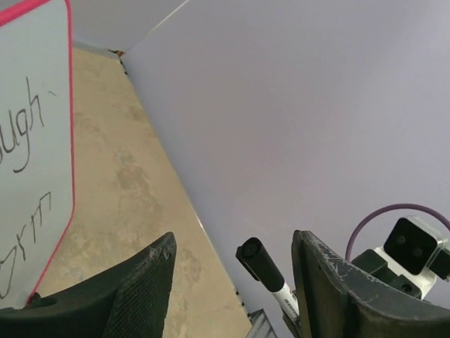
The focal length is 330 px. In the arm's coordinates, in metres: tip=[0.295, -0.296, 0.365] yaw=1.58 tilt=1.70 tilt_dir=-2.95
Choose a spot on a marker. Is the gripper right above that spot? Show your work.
Marker: pixel (254, 258)
Spot straight below the gripper: (240, 238)
Gap right in the image ≈ 0.010 m
Gap up in the image ≈ -0.005 m
Image right, in the arm's axes = (cos(yaw), sin(yaw)) = (cos(1.58), sin(1.58)) = (-0.009, 1.000)
Image up, in the arm's axes = (-sin(yaw), cos(yaw)) = (-1.000, -0.009)
Move = gap right × image right + gap up × image up = 0.010 × (-0.009, 1.000) + (-0.005) × (-1.000, -0.009) = (0.005, 0.010) m
New position = tip + move = (0.295, -0.296) + (0.005, 0.010) = (0.300, -0.286) m
Distance to move = √(0.005² + 0.010²) = 0.011 m
Lined up (within 0.02 m)? 0.011 < 0.02, so yes
